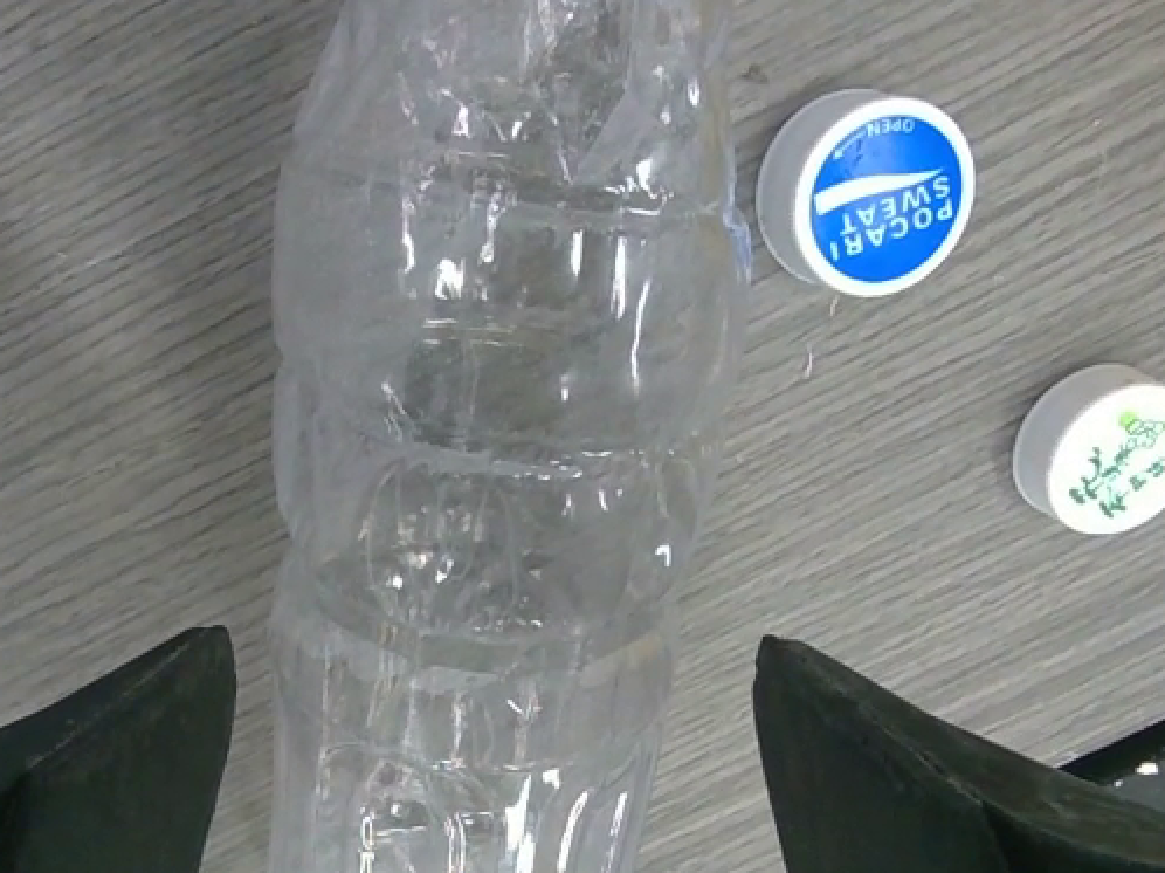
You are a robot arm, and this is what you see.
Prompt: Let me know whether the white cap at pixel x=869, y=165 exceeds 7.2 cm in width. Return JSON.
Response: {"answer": false}

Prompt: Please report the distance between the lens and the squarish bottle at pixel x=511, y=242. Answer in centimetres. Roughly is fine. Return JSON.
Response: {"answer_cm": 11}

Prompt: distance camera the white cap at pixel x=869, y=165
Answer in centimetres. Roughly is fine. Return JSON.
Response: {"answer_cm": 15}

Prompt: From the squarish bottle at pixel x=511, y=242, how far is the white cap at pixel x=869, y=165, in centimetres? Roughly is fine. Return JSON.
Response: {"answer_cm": 7}

